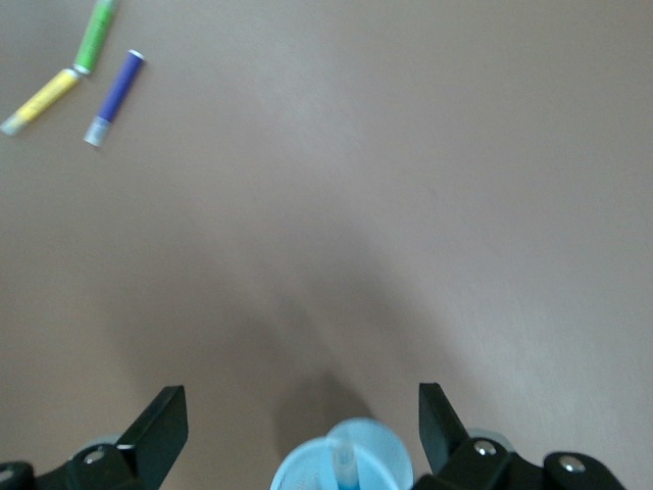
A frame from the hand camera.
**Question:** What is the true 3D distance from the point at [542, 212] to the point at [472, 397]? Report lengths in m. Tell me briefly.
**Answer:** Approximately 0.165m.

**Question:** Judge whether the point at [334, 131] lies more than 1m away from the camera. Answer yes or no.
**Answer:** No

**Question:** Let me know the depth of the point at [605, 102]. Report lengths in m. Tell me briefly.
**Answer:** 0.337m, roughly.

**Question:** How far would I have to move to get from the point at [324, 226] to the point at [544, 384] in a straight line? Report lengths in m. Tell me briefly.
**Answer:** My estimate is 0.229m.

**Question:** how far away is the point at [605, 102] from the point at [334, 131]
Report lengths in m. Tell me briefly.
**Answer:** Roughly 0.243m.

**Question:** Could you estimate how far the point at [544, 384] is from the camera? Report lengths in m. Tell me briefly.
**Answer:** Around 0.305m.

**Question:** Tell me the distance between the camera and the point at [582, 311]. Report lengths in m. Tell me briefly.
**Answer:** Roughly 0.308m from the viewpoint.

